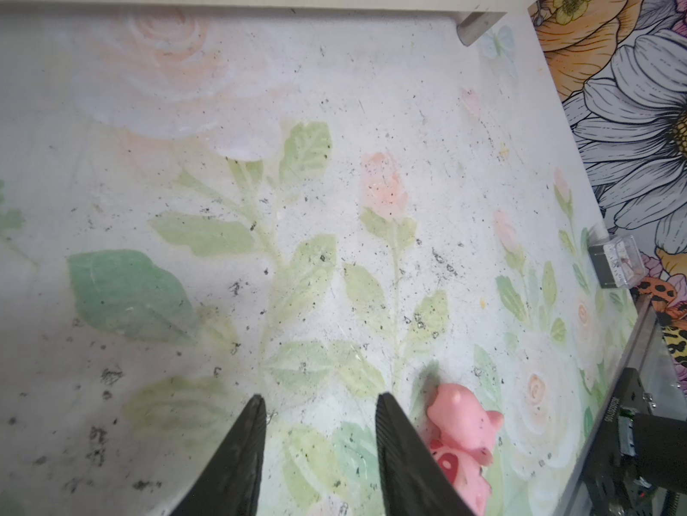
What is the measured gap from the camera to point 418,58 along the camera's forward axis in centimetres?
26.6

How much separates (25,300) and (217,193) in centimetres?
7.9

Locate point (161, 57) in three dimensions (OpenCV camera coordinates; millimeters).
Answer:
(-90, -92, 133)

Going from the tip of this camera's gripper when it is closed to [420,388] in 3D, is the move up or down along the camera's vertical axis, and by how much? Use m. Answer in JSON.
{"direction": "down", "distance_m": 0.031}

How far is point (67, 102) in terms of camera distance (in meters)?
0.11

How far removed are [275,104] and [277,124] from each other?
1.2cm

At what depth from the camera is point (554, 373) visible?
0.987ft

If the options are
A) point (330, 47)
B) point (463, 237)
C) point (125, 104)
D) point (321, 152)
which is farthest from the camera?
point (463, 237)

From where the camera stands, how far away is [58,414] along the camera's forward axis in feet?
0.31

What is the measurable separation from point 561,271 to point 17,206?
1.490ft

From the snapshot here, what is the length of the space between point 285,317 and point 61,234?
0.317 ft

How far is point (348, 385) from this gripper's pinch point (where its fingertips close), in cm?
7.1

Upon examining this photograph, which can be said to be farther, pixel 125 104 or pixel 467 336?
pixel 467 336

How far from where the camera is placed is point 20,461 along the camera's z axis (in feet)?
0.29

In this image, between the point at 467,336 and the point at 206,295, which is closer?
the point at 206,295

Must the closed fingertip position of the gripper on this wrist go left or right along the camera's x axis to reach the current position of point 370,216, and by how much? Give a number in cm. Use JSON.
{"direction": "right", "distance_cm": 2.5}

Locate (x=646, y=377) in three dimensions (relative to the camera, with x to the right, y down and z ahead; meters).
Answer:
(0.431, 0.159, 0.452)

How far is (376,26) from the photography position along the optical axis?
238 millimetres

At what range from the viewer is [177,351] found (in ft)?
0.39

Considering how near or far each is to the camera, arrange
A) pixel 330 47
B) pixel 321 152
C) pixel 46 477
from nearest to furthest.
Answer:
pixel 46 477 → pixel 321 152 → pixel 330 47

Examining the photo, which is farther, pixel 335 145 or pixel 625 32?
pixel 625 32

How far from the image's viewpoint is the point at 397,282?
0.20 m

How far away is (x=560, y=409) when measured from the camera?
0.966 ft

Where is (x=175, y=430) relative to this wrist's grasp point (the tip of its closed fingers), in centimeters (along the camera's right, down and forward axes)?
(-6.0, 1.7, 1.8)

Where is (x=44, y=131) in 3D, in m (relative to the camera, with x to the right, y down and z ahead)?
(-0.117, -0.046, 0.103)

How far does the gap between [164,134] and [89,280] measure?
0.223 feet

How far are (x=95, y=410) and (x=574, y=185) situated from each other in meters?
0.56
